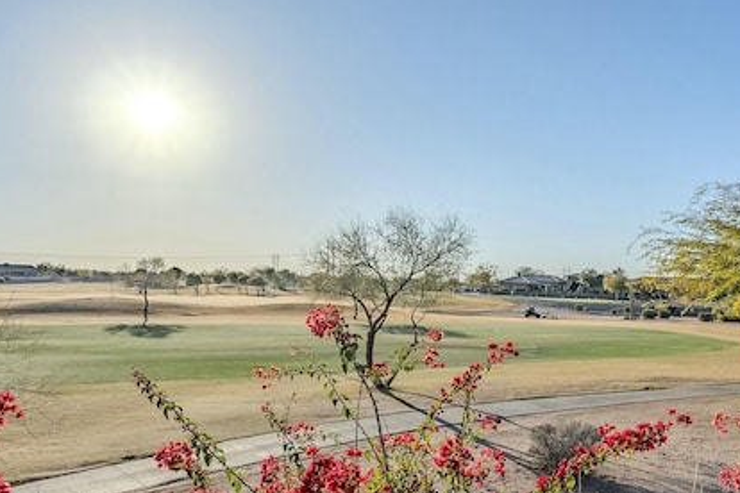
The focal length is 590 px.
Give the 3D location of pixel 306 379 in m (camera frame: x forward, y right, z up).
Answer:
(27.29, -2.81, -6.18)

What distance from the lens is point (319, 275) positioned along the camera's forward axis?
113ft

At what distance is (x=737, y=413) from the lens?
55.2 ft

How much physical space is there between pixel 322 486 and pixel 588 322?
6840 cm

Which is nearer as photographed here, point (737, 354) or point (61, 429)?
point (61, 429)

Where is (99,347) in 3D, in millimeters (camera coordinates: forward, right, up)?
(38522, -16426, -6379)

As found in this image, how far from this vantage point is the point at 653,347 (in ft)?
136

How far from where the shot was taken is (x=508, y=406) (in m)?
18.1

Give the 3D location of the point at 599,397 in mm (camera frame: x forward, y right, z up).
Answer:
(19112, 7915, -5216)

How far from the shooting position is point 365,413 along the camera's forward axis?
58.8 ft

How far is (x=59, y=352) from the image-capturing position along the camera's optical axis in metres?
35.7

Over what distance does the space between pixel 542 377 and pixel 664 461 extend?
41.1 ft

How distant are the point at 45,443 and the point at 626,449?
572 inches

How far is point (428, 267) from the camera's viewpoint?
88.9 ft

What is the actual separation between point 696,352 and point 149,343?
37.1 meters

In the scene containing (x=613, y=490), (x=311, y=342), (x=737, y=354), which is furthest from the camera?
(x=311, y=342)

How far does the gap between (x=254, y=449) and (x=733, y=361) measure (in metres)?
30.3

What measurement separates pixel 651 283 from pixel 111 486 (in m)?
14.9

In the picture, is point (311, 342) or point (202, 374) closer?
point (202, 374)

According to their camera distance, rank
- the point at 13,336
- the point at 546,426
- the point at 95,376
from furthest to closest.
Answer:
1. the point at 95,376
2. the point at 13,336
3. the point at 546,426

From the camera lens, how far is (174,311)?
70457mm

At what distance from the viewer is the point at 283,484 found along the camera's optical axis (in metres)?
5.09

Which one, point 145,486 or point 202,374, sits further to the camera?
point 202,374
